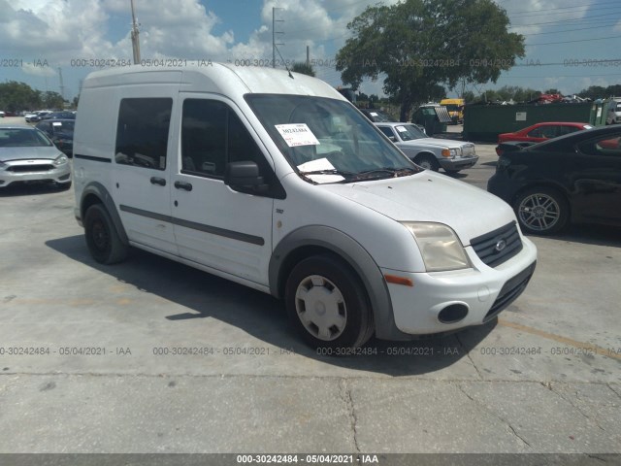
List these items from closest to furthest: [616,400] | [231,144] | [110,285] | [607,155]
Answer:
[616,400], [231,144], [110,285], [607,155]

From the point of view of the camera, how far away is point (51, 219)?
8547mm

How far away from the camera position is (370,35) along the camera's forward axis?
33531 millimetres

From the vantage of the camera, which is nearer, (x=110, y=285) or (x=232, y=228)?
(x=232, y=228)

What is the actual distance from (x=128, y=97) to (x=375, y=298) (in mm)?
3456

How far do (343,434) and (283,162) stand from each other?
6.31ft

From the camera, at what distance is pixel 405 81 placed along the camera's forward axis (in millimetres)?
33094

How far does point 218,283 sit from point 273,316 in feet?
3.42

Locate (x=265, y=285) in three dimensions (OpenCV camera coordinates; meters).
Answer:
(-0.36, 0.42, 3.94)

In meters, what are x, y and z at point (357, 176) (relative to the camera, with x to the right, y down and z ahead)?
(0.37, -0.44, 3.86)

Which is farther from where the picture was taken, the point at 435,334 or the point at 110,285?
the point at 110,285

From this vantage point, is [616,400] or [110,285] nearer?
[616,400]

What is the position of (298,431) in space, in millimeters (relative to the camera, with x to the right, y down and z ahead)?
(-69, 1127, 2822)

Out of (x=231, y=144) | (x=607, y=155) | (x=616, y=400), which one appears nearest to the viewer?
(x=616, y=400)

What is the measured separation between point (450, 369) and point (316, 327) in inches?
39.0

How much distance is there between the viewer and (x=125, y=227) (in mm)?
5273

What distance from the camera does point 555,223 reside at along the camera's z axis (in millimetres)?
6895

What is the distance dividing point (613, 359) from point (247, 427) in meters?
2.73

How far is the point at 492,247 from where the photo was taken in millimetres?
3512

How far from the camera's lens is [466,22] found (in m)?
31.9

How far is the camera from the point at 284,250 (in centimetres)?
365

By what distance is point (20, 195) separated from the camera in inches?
432

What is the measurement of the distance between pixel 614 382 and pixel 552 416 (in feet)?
2.34
